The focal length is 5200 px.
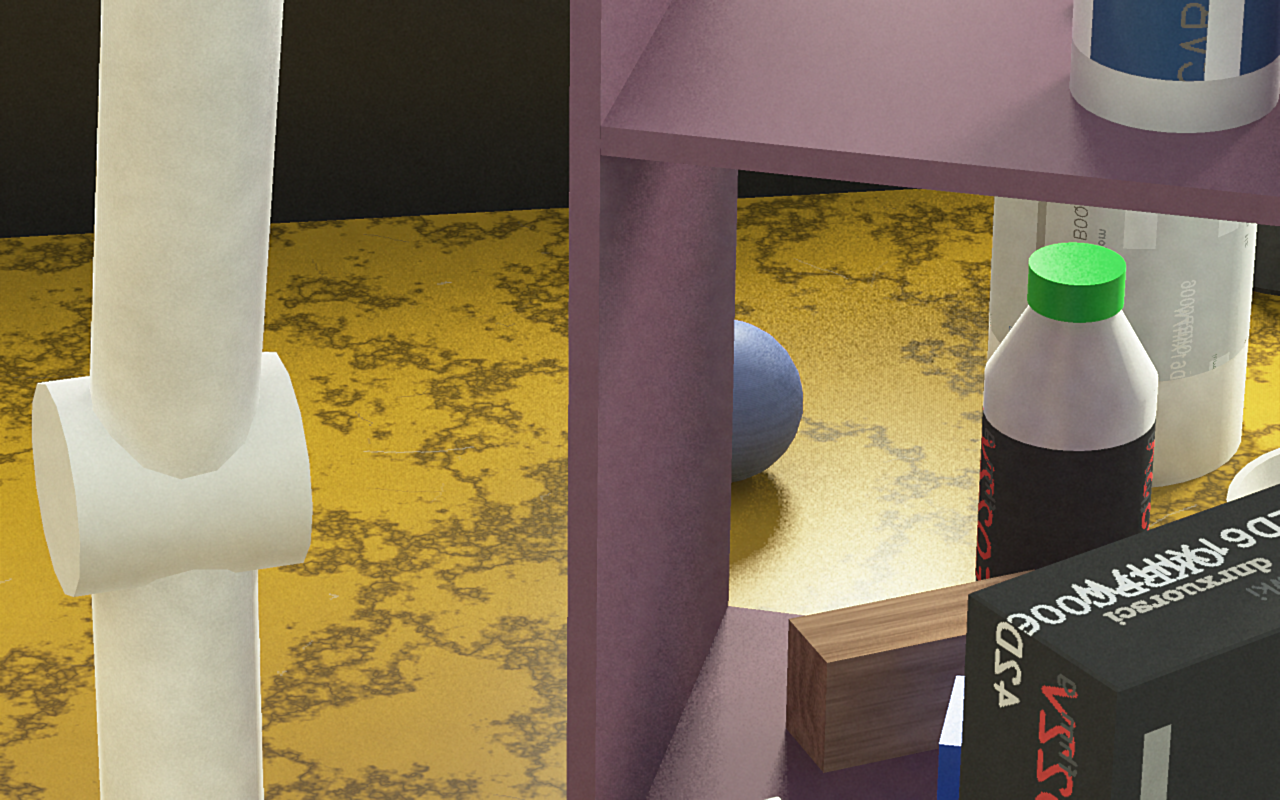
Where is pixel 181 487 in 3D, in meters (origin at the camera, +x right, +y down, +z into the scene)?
(-0.119, 0.023, 1.350)

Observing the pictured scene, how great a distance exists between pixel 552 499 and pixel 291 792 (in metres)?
0.201

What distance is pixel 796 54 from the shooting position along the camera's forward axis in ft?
4.670

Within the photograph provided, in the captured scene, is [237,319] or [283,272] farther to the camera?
[283,272]

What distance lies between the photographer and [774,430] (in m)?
1.722

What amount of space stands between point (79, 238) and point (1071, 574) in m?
0.705

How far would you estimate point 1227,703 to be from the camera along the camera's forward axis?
1.262 meters

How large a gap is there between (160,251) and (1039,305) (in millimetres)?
393

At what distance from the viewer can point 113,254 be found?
4.290 ft

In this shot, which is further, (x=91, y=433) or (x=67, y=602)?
(x=67, y=602)

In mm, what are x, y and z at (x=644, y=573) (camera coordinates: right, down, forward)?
(1, 50, 1511)

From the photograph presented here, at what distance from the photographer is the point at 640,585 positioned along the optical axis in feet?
4.944

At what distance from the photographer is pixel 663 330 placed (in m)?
1.498

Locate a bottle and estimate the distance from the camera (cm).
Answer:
[1065, 419], 160.5 cm

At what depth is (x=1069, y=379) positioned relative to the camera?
63.16 inches

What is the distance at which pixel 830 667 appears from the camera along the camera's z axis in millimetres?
1551

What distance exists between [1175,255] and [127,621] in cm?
46.7
